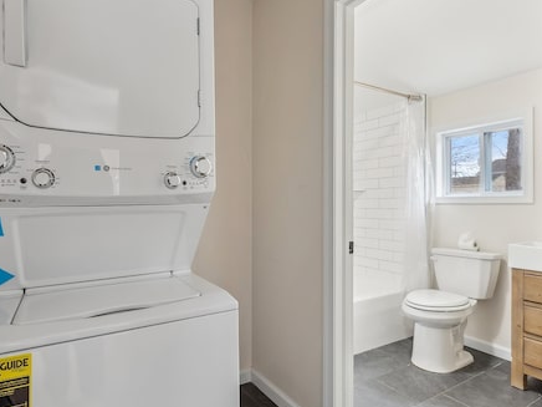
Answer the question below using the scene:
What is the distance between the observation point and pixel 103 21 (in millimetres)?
907

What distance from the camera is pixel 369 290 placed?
299cm

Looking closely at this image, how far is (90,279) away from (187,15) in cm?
95

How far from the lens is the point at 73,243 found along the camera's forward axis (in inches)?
36.9

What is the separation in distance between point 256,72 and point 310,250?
1.17m

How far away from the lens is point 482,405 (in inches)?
78.9

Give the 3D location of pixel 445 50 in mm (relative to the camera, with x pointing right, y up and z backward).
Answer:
(1156, 1042, -2371)

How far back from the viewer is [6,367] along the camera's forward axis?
0.61 m

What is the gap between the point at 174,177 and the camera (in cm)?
103

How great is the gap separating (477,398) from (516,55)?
224 centimetres

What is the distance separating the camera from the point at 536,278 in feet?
7.19

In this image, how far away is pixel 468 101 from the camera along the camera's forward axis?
3068 mm

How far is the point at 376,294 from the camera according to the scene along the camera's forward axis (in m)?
2.89

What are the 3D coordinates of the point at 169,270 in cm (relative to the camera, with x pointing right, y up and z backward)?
(-39, -25, -117)

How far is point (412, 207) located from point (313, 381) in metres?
1.92

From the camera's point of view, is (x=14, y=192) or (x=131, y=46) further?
(x=131, y=46)

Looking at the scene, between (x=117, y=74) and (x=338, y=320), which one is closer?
(x=117, y=74)

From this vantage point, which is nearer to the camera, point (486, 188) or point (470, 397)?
point (470, 397)

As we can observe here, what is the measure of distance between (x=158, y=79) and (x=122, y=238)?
537 millimetres

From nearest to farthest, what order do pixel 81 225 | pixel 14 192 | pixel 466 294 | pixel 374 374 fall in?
pixel 14 192 → pixel 81 225 → pixel 374 374 → pixel 466 294

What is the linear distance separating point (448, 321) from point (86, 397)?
91.2 inches

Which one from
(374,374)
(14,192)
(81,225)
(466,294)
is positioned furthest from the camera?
(466,294)

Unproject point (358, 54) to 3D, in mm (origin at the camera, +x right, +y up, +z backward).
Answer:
(610, 1088, -2450)
